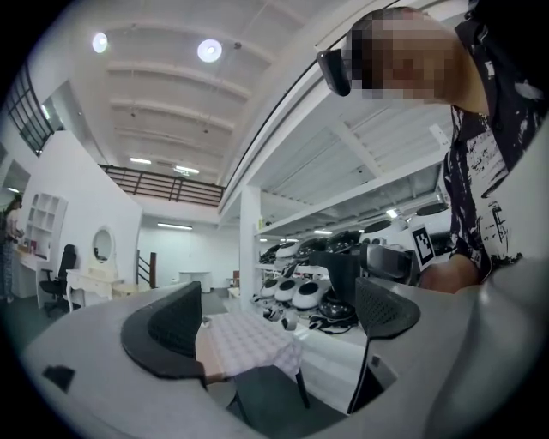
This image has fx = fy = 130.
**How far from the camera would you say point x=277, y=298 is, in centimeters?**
That's 121.9 centimeters.

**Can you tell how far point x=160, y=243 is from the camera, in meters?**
That's 3.708 meters.

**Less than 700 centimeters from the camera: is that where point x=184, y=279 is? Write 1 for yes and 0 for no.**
1

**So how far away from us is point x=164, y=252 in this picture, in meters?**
The depth is 3.729 meters.

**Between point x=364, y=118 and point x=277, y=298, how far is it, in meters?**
Around 2.301 meters, point to point.

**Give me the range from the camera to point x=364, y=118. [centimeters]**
It's 115.9 centimeters away.

